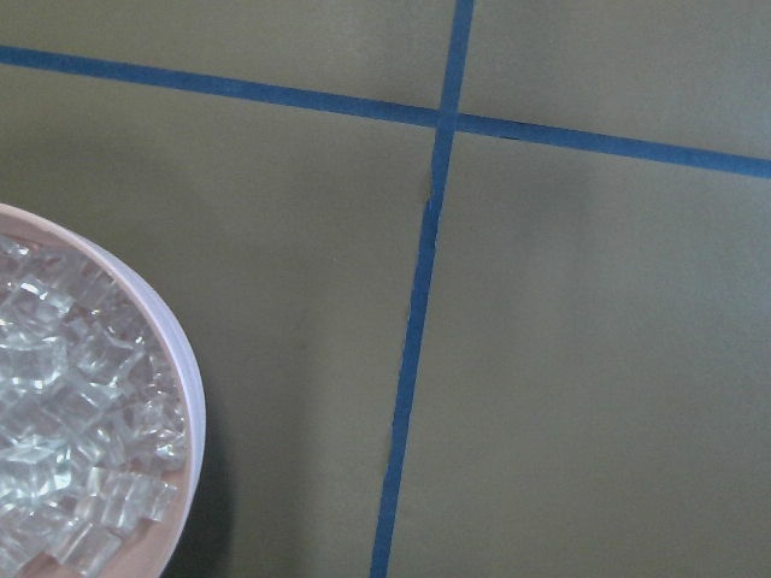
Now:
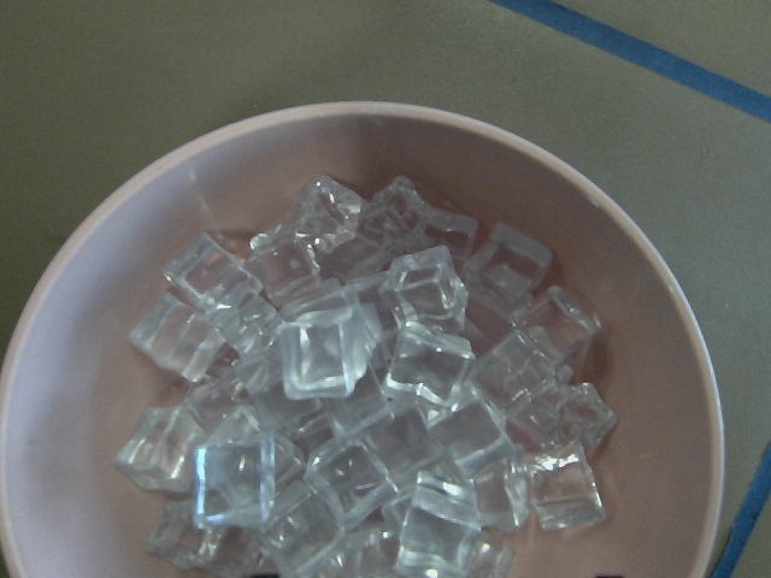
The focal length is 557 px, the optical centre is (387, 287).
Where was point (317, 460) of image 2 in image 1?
out of view
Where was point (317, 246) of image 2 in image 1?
out of view
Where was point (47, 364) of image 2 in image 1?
out of view
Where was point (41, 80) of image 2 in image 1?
out of view
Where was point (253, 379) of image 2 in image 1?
out of view
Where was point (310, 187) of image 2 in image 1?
out of view
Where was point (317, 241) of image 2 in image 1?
out of view
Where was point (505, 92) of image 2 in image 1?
[117, 142]
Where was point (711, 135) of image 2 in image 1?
[282, 134]
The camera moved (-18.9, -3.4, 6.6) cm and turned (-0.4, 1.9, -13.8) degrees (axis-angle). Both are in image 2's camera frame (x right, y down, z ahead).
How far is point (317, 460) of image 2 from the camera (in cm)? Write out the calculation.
Match in image 1: out of view, so can't triangulate
Depth by eye: about 18.9 cm
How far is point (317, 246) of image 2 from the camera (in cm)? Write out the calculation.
Match in image 1: out of view, so can't triangulate
Depth by eye: about 19.9 cm
